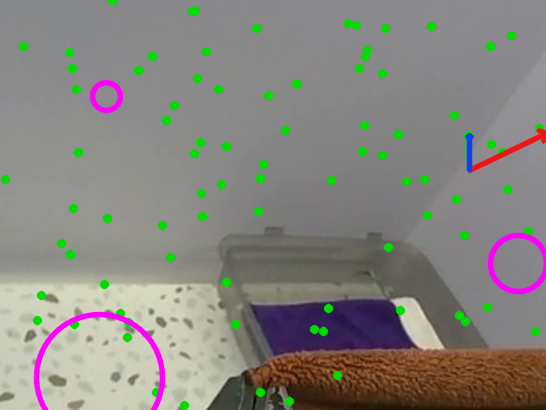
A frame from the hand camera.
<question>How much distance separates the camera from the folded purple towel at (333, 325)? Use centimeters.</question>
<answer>96.9</answer>
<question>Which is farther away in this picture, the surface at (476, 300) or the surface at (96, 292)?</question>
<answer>surface at (476, 300)</answer>
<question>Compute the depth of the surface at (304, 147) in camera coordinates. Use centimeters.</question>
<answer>89.7</answer>
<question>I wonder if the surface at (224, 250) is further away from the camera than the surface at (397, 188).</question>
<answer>no</answer>
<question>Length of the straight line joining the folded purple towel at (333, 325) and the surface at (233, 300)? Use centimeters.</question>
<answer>17.0</answer>
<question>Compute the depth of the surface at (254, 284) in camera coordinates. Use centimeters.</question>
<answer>101.6</answer>
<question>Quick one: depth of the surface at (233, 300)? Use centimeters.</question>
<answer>89.7</answer>
